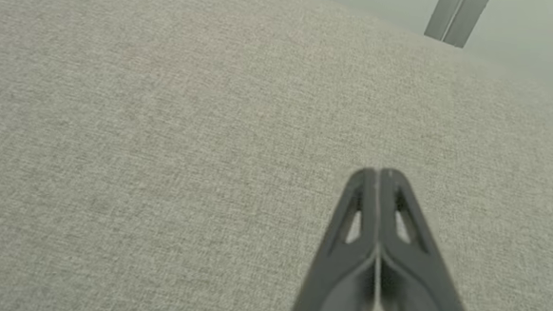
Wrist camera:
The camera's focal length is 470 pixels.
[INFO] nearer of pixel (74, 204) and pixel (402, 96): pixel (74, 204)
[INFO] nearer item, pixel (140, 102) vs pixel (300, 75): pixel (140, 102)
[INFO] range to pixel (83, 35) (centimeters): 29.8
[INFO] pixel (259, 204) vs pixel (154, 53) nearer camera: pixel (259, 204)
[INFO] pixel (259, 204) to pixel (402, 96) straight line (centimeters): 15.3
